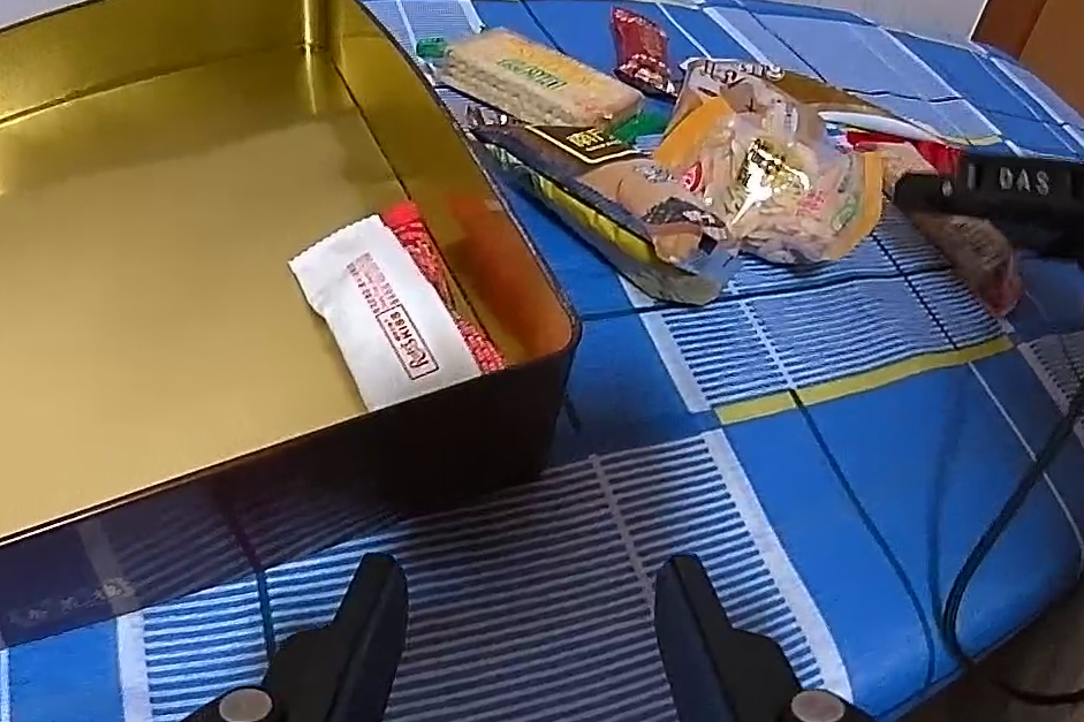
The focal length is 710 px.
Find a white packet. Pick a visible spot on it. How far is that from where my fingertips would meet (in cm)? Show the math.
Where the fingertips would meet: pixel (530, 564), depth: about 13.1 cm
White packet: pixel (385, 317), depth: about 19.9 cm
Ahead = object depth - fingertip depth = 19.9 - 13.1 = 6.8 cm
Right of the fingertips: about -4.2 cm
Down from the fingertips: about -5.3 cm
Total distance = sqrt(ahead^2 + right^2 + down^2) = sqrt(6.8^2 + (-4.2)^2 + (-5.3)^2) = 9.6 cm
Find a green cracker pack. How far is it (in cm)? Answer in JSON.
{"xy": [535, 81], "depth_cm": 29.3}
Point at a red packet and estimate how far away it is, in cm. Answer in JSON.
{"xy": [431, 259], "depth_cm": 21.9}
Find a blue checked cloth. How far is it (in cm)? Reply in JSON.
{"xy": [777, 501], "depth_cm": 20.1}
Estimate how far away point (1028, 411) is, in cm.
24.2
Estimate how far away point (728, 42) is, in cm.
40.6
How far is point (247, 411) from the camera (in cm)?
19.4
